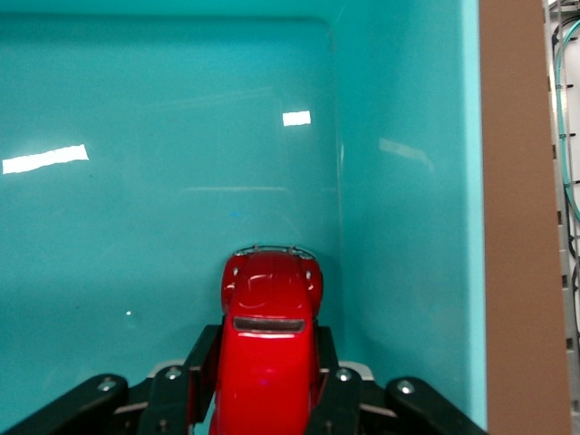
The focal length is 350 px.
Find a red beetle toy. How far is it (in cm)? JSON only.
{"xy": [268, 378], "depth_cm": 11.8}
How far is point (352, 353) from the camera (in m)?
0.188
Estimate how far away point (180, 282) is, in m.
0.180
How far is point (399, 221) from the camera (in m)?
0.134
